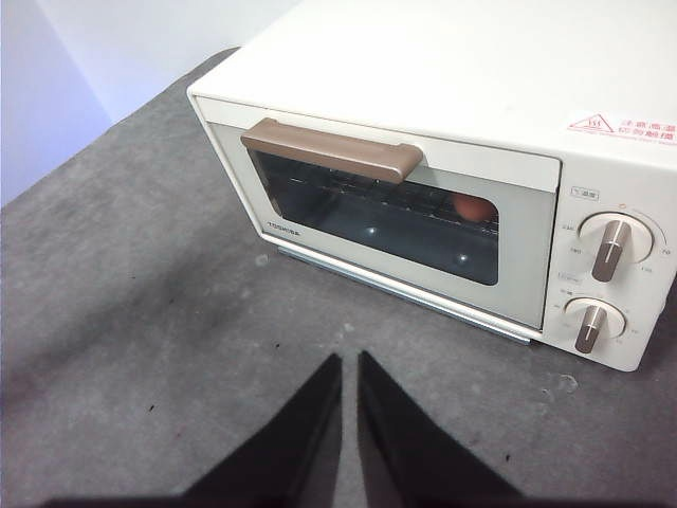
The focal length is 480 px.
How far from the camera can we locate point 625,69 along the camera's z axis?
27.7 cm

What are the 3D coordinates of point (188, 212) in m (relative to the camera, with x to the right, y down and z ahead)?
(-0.205, -0.052, 0.619)

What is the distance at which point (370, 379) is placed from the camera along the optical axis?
4.10 inches

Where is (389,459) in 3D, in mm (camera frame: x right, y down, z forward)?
(7, 33, 75)

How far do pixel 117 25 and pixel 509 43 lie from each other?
106.6cm

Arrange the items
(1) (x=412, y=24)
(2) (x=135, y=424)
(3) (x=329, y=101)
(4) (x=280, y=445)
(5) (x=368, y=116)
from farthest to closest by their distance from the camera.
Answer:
(2) (x=135, y=424) > (1) (x=412, y=24) > (3) (x=329, y=101) > (5) (x=368, y=116) > (4) (x=280, y=445)

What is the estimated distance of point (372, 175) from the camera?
0.29m

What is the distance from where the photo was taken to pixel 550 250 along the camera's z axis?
0.975 ft

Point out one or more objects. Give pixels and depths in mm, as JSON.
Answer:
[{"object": "red-and-white warning sticker", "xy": [624, 127], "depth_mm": 242}]

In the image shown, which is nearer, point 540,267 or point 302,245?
point 540,267

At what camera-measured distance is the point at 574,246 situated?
280 mm

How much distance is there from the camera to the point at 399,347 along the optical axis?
0.42m

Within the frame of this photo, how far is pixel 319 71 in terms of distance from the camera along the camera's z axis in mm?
359

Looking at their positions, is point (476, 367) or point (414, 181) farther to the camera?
point (476, 367)

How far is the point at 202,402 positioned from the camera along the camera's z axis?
0.42m

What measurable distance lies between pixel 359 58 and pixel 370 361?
0.30m

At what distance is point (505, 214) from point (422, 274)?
116mm

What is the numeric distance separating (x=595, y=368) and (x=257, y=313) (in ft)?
0.99
